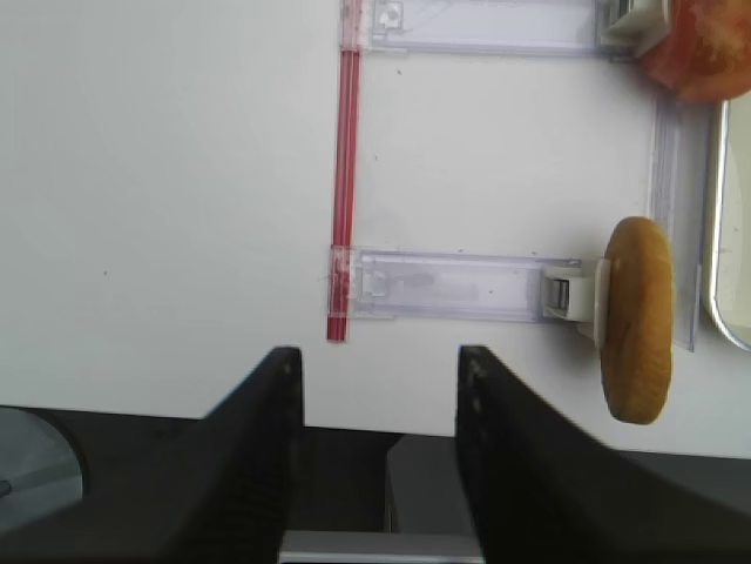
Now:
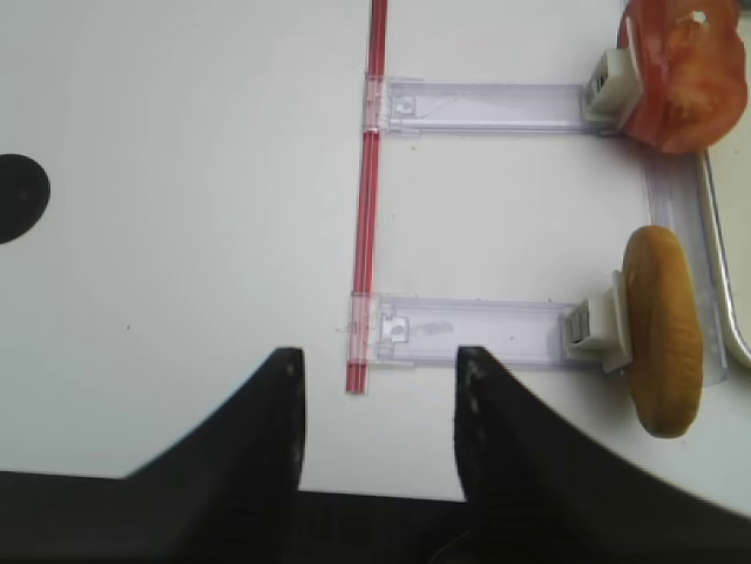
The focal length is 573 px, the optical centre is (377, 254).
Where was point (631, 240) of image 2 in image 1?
[621, 227]
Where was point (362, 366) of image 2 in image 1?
[342, 318]
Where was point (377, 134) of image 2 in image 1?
[357, 53]
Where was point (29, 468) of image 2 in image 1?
[33, 405]
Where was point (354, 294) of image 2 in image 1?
[334, 247]
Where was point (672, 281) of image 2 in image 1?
[654, 308]
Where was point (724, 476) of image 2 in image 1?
[675, 422]
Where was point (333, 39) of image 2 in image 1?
out of view
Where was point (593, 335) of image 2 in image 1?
[570, 315]
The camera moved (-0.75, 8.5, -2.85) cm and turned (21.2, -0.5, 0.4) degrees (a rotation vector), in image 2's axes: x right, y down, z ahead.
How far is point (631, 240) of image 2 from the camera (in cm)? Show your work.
Match in image 1: (621, 227)
Lens distortion: small
Without the rotation = (621, 227) rotated by (-21.2, 0.5, -0.4) degrees = (641, 444)
Disparity in y = 444 − 240 = 204 px
Pixels from centre = 444 − 254 = 190 px
Depth = (focal length × move down − pixels from centre × move ahead) ÷ disparity = (573 × 8.5 − 190 × (-2.85)) ÷ 204 = (4870.5 − (-541.5)) ÷ 204 = 5412 ÷ 204 = 26.5 cm
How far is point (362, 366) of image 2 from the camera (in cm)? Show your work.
Match in image 1: (342, 318)
Lens distortion: small
Without the rotation = (342, 318) rotated by (-21.2, 0.5, -0.4) degrees = (344, 553)
Disparity in y = 553 − 366 = 187 px
Pixels from centre = 553 − 254 = 299 px
Depth = (focal length × move down − pixels from centre × move ahead) ÷ disparity = (573 × 8.5 − 299 × (-2.85)) ÷ 187 = (4870.5 − (-852.15)) ÷ 187 = 5722.65 ÷ 187 = 30.6 cm
